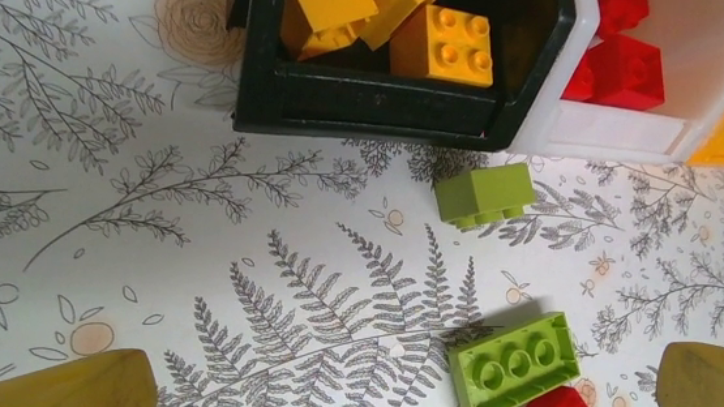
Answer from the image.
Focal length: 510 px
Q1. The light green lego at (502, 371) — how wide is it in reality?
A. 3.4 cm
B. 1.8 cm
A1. A

